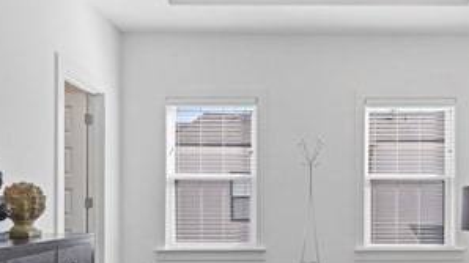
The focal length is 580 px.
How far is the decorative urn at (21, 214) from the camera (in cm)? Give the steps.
Edge pixels: (24, 181), (24, 239)
Real size ≈ 29.8 cm
Apparent size = 239 − 181 = 58 px
Distance from the camera = focal length × real size ÷ apparent size = 580 × 29.8 ÷ 58 = 298.0 cm
